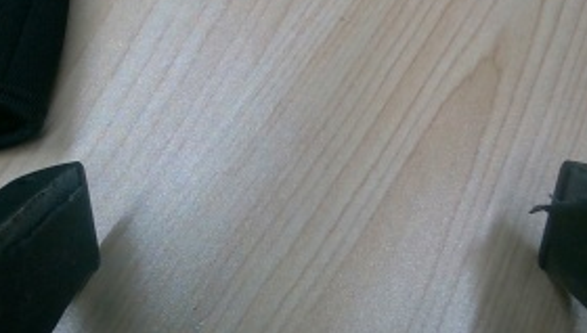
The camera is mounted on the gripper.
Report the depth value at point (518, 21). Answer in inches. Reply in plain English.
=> Roughly 5.0 inches.
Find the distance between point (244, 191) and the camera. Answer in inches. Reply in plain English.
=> That's 4.0 inches.
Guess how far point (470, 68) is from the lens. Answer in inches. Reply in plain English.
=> That's 4.7 inches.
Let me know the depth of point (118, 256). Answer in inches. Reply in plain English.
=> Depth: 3.8 inches.
